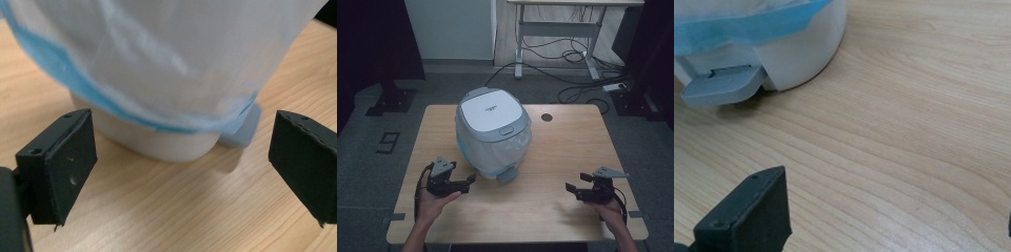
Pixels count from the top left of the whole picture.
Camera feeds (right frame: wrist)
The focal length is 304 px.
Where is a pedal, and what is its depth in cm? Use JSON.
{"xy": [720, 85], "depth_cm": 24.6}
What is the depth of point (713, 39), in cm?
23.1
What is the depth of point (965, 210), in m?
0.164
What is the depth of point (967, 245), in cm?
15.2
